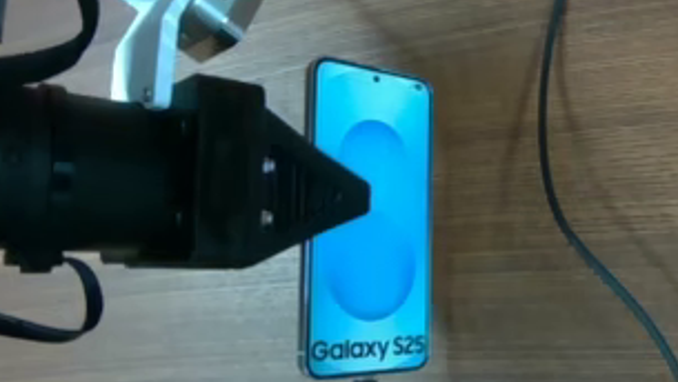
Q1. Need to know if the surface at x=178, y=256 is further from the camera than the surface at x=318, y=200. Write 1 for yes and 0 for no.
A1. 0

Q2. Need to know if the surface at x=499, y=243 is further from the camera than the surface at x=254, y=345. Write 1 for yes and 0 for no.
A2. 0

Q3. Need to know if the surface at x=250, y=323 is further from the camera than the surface at x=216, y=149. Write 1 for yes and 0 for no.
A3. 1

